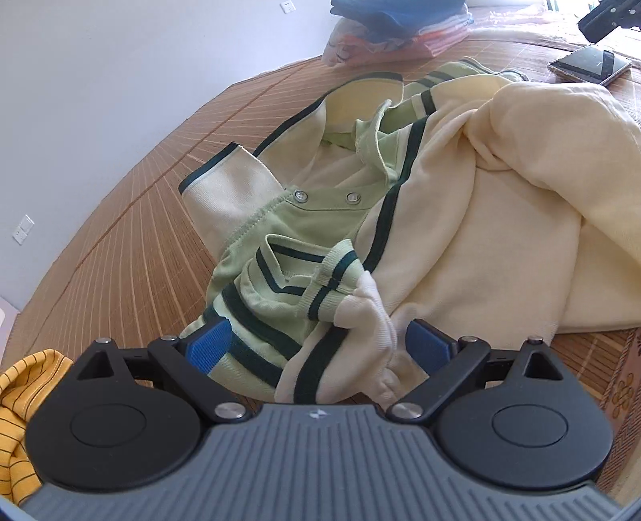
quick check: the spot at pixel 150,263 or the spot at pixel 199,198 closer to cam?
the spot at pixel 199,198
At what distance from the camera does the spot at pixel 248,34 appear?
141.2 cm
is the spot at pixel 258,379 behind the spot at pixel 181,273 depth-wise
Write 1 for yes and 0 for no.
0
